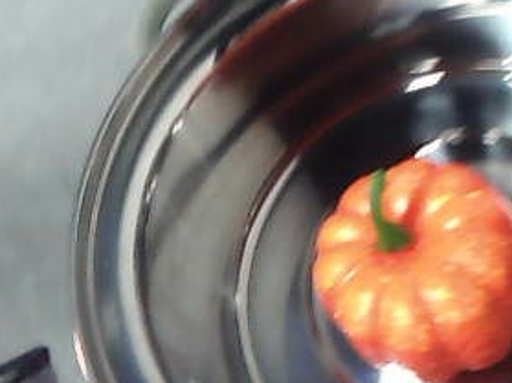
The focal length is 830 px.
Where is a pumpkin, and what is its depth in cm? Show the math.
Position in the image: (426, 266)
Edges: (346, 190), (511, 355)
Span in pixels = √((511 - 346)² + (355 - 190)²) = 233 px
True span ≈ 8.1 cm
Distance from the camera = focal length × true span / span in pixels = 830 × 8.1 / 233 = 28.9 cm
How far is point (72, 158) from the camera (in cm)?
49.4
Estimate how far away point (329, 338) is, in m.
0.345
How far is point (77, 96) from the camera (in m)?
0.516
